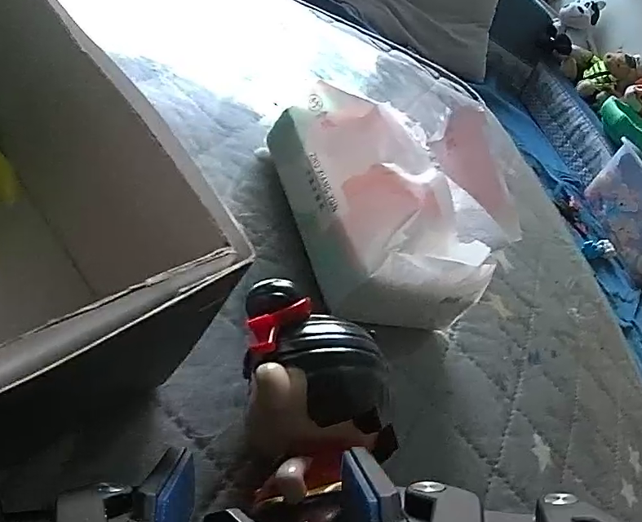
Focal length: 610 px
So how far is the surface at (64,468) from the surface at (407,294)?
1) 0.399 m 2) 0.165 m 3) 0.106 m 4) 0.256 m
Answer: 2
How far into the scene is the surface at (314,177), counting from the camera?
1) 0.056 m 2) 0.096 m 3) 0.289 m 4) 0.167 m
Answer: 3
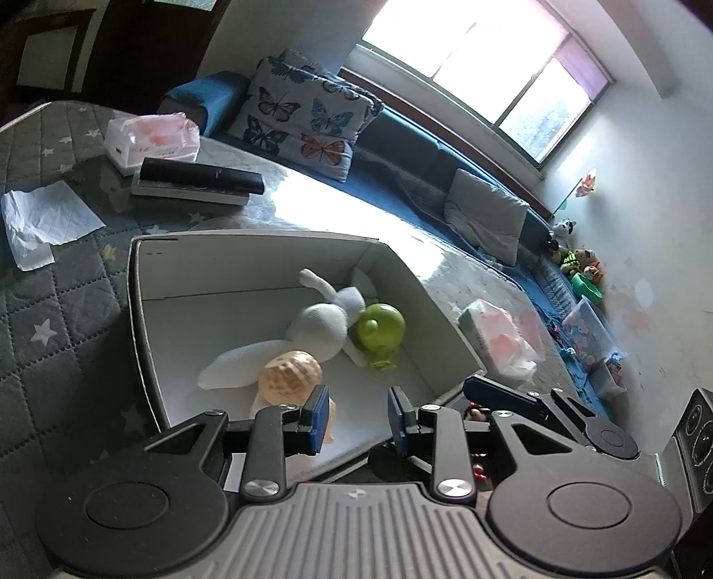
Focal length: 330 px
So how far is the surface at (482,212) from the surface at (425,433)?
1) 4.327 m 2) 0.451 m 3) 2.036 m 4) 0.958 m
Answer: 3
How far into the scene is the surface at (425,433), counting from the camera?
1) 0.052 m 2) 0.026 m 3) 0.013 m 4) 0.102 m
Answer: 4
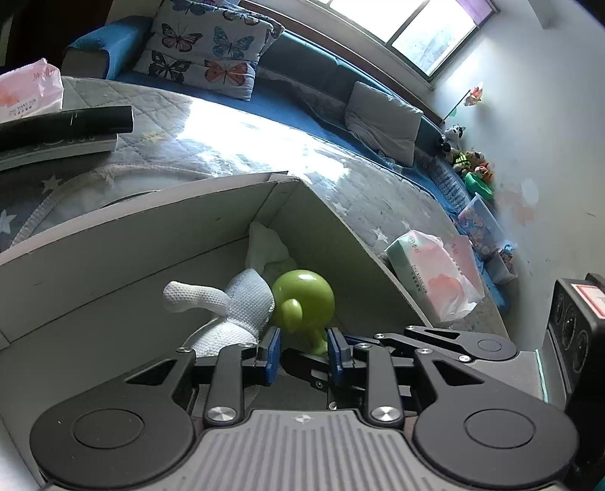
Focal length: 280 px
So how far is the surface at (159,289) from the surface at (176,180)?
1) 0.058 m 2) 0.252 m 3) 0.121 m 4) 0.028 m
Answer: 3
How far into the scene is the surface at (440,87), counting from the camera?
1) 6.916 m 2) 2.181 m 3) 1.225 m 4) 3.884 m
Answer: 2
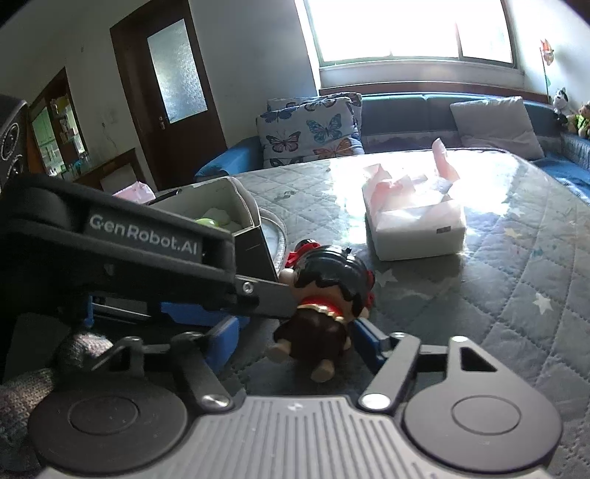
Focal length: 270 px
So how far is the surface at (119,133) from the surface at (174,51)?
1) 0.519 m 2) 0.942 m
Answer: 2
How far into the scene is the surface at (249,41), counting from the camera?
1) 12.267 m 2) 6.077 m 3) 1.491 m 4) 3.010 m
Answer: 3
